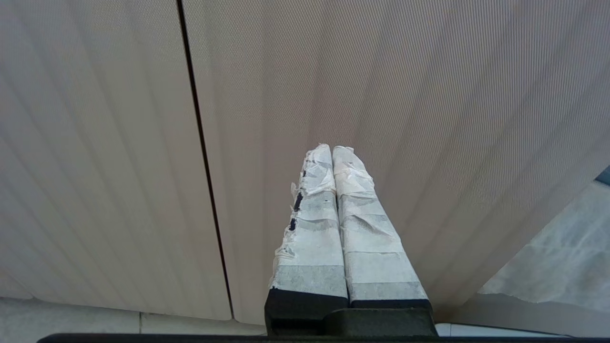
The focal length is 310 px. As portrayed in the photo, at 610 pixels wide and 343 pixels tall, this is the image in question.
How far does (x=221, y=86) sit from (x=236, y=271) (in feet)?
1.08

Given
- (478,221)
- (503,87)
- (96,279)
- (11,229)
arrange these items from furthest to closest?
(96,279)
(11,229)
(478,221)
(503,87)

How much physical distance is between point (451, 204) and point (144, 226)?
396 millimetres

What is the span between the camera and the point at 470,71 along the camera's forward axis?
247 mm

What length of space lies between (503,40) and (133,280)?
0.62 m

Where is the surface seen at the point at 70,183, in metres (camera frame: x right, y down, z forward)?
(-0.282, 0.008, 0.364)

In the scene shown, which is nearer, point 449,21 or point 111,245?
point 449,21

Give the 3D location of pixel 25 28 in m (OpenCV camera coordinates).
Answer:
(-0.223, -0.118, 0.241)

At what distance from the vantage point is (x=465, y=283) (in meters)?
0.48

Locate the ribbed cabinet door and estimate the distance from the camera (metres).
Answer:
(381, 95), 0.266 metres

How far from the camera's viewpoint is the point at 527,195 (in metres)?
0.34

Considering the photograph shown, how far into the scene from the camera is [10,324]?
642mm

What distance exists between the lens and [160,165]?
33.5 cm

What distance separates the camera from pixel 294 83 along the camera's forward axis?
10.30 inches

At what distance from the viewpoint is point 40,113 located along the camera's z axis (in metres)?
0.30

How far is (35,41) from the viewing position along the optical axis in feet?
0.81

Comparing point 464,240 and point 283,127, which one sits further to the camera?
point 464,240

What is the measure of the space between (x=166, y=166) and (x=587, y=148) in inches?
16.81
